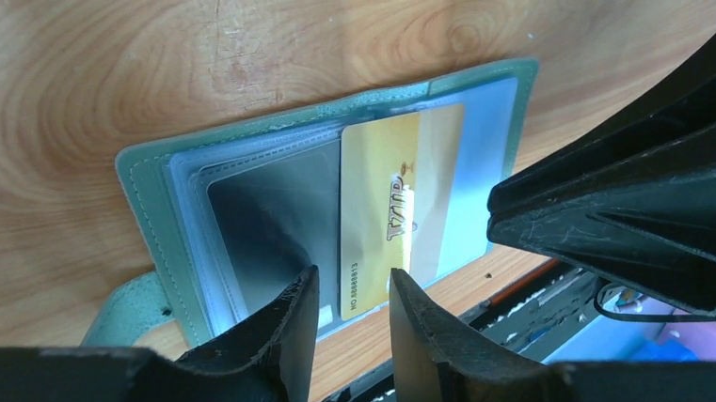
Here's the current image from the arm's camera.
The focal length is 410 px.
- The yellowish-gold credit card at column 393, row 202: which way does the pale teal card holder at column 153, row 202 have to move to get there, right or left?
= right
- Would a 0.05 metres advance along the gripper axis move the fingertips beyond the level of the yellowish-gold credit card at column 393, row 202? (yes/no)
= Yes
